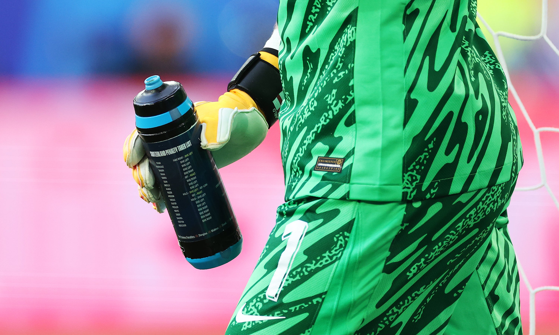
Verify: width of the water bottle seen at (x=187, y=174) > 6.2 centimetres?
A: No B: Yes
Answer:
B: Yes
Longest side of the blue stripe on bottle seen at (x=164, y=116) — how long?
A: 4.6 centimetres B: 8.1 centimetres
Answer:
B: 8.1 centimetres
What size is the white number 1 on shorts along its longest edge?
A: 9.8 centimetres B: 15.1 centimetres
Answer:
A: 9.8 centimetres
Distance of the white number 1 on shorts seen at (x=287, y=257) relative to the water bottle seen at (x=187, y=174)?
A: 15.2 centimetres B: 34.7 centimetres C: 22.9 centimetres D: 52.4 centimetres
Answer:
C: 22.9 centimetres
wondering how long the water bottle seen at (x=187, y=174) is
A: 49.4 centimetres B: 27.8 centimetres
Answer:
B: 27.8 centimetres
